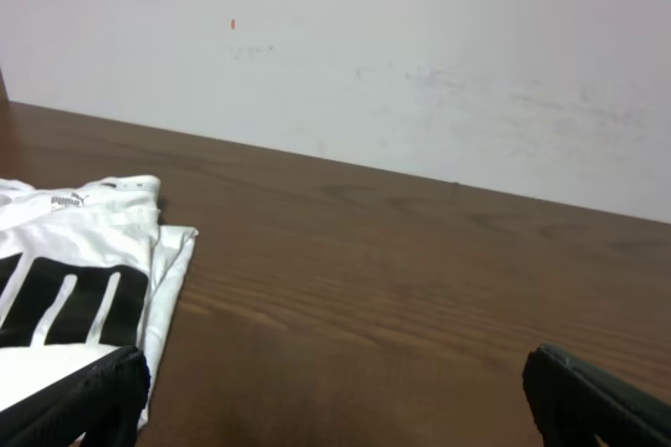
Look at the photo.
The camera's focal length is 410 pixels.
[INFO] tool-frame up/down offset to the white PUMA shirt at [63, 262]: Down by 8.8 centimetres
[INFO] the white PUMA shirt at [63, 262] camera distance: 30.4 centimetres
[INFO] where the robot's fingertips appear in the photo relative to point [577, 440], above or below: Above
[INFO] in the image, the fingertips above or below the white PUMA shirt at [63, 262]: Below
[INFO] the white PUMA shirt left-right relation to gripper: Left
